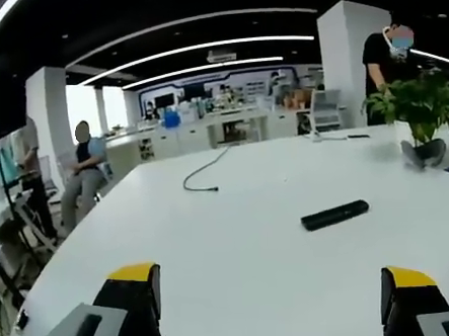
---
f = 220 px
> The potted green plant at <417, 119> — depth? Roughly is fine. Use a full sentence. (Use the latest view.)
The depth at the potted green plant at <417, 119> is 47 cm.
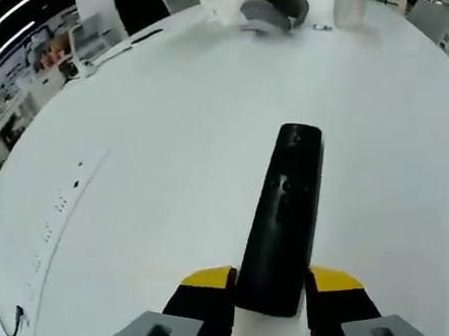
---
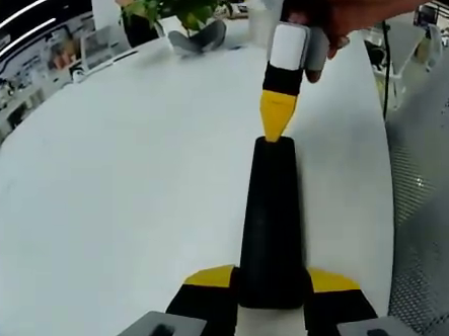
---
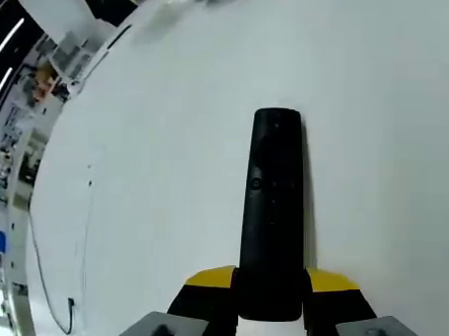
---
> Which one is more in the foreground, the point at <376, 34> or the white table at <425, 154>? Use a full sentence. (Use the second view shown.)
Out of the point at <376, 34> and the white table at <425, 154>, closest to the camera is the white table at <425, 154>.
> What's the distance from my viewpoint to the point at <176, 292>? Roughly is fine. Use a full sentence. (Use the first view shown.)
The range from the camera to the point at <176, 292> is 29 cm.
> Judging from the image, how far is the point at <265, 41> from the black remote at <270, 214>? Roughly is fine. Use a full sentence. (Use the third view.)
The estimated distance from the black remote at <270, 214> to the point at <265, 41> is 55 cm.
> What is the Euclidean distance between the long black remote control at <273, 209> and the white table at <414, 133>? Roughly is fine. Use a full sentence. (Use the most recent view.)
The direct distance between the long black remote control at <273, 209> and the white table at <414, 133> works out to 13 cm.
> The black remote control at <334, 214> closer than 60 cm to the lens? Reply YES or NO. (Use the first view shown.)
YES.
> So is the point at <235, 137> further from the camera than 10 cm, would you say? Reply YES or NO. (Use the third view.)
YES.
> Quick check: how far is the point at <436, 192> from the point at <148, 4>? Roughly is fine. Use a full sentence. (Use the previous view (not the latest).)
The distance separating the point at <436, 192> and the point at <148, 4> is roughly 74 cm.
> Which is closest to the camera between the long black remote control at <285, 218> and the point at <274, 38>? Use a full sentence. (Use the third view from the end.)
Between the long black remote control at <285, 218> and the point at <274, 38>, the lens is nearest to the long black remote control at <285, 218>.
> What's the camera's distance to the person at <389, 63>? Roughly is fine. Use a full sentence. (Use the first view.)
The person at <389, 63> has a depth from the camera of 103 cm.
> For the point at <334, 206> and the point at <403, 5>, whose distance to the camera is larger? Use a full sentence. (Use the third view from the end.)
Given the point at <334, 206> and the point at <403, 5>, the farther one from the lens is the point at <403, 5>.
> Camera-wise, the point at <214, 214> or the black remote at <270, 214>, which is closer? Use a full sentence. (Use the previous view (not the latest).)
Between the point at <214, 214> and the black remote at <270, 214>, the one more in the foreground is the black remote at <270, 214>.
